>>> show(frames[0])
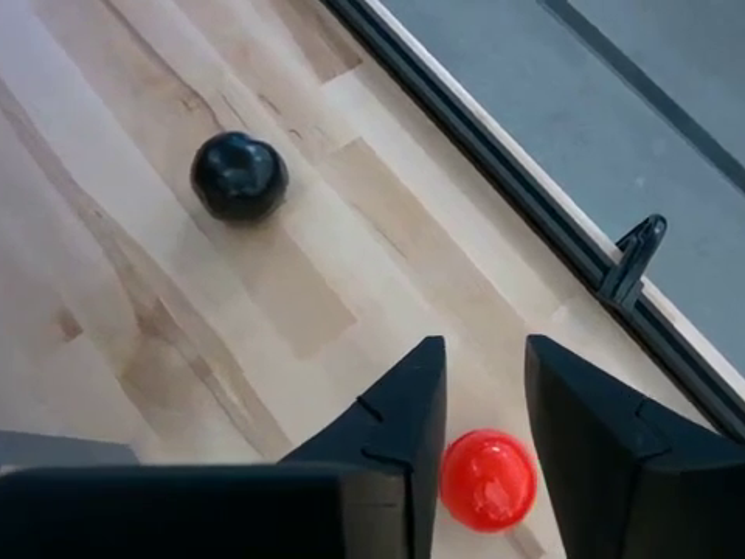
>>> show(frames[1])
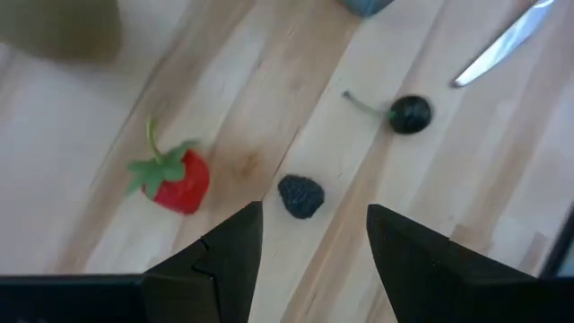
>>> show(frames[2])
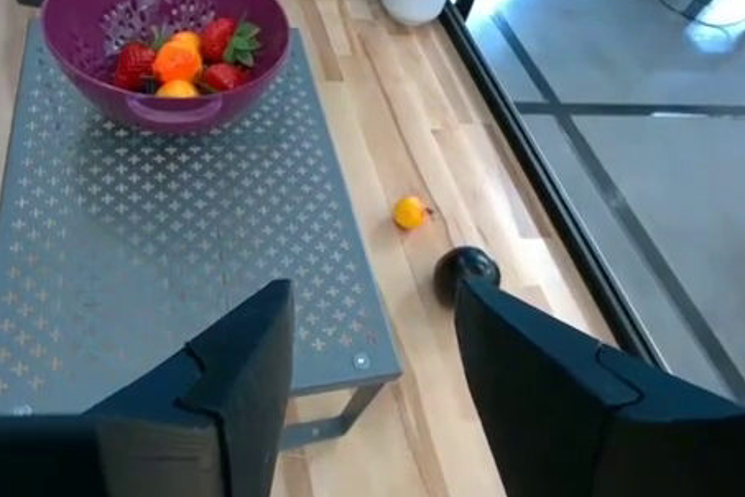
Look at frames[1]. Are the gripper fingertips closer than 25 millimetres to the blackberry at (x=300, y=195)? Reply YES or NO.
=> NO
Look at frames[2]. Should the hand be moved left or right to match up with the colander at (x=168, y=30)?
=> Left
